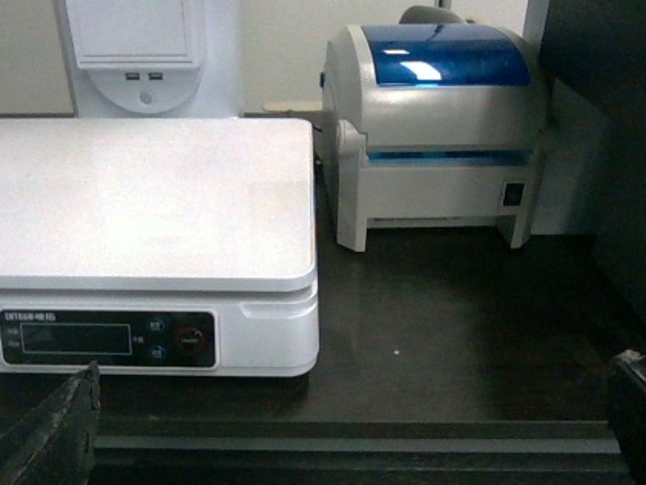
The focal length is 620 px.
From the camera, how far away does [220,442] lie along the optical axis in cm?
38.8

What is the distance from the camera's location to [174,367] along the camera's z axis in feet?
1.233

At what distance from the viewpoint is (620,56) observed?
386mm

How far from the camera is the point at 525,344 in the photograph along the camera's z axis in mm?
459

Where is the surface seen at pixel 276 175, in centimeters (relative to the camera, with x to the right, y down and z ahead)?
(-3.6, -5.2, 48.8)

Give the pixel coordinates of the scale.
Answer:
(77, 195)

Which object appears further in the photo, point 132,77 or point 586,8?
point 132,77

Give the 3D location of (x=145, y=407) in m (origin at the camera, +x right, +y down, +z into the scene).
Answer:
(-0.112, 0.104, 0.384)

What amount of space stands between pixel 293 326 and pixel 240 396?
2.52 inches

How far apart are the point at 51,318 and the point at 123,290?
4.7 centimetres

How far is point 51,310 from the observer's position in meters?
0.361

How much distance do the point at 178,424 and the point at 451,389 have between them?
0.179 meters

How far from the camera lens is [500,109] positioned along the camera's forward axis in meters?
0.505

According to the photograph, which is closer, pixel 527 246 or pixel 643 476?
pixel 643 476

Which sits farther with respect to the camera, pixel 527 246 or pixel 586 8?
pixel 527 246

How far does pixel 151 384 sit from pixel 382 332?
0.172m

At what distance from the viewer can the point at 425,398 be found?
0.409 meters

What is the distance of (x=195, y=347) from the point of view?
37.2 cm
